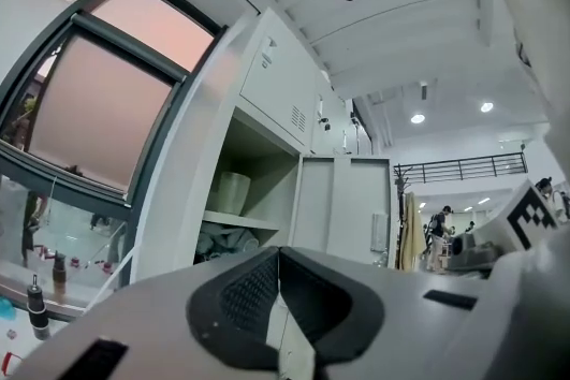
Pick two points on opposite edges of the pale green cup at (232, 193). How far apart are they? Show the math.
Actual span ~ 7.2 cm
Endpoints: (218, 189), (246, 197)
Span in the image = sqrt((246 - 218)**2 + (197 - 189)**2) = 29 px
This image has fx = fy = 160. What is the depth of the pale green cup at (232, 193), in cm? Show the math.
Depth = focal length * actual span / span in the image = 160 * 7.2 / 29 = 39.7 cm
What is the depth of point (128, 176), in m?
0.75
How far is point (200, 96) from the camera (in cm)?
48.6
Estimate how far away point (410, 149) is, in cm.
529.2
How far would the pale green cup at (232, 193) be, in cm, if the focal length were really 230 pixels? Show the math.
Depth = focal length * actual span / span in the image = 230 * 7.2 / 29 = 57.1 cm
